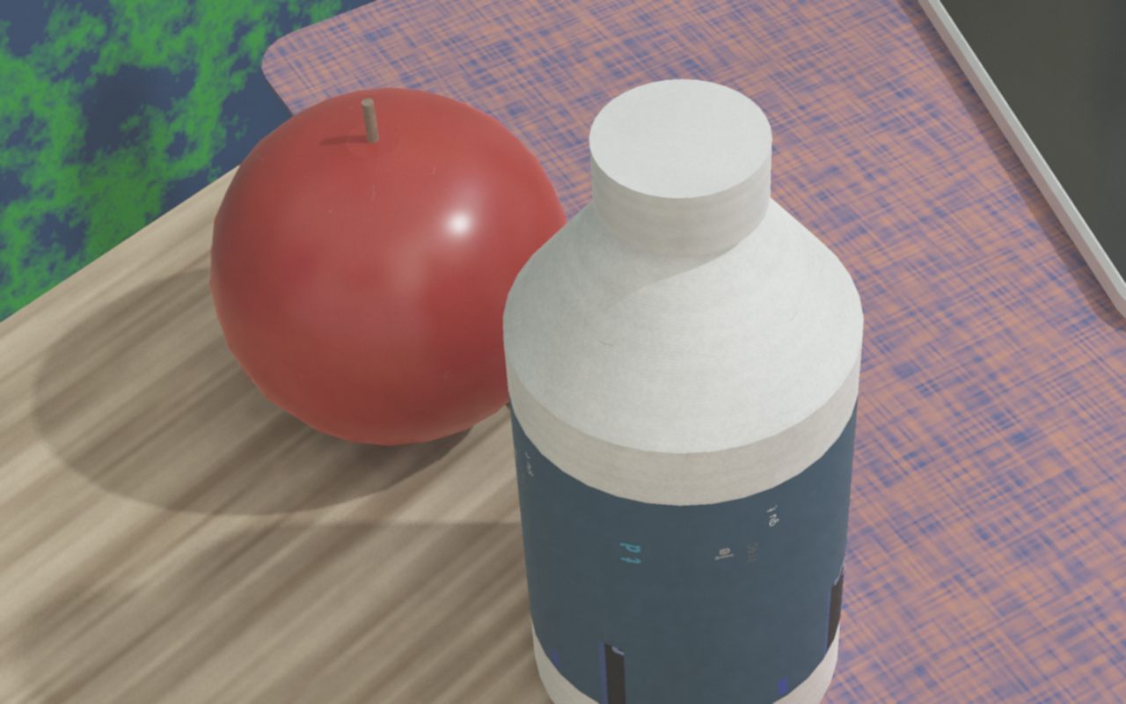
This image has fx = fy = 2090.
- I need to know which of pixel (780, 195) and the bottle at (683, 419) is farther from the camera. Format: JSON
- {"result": "pixel (780, 195)"}
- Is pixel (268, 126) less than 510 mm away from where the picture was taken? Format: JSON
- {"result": false}
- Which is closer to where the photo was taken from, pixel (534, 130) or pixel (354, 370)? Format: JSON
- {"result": "pixel (354, 370)"}
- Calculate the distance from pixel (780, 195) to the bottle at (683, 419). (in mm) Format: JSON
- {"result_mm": 198}
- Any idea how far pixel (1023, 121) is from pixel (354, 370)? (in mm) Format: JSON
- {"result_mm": 202}
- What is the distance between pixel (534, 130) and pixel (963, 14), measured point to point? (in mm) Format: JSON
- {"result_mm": 123}
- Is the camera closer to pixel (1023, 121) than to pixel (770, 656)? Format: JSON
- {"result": false}
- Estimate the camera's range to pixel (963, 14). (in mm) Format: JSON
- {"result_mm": 573}
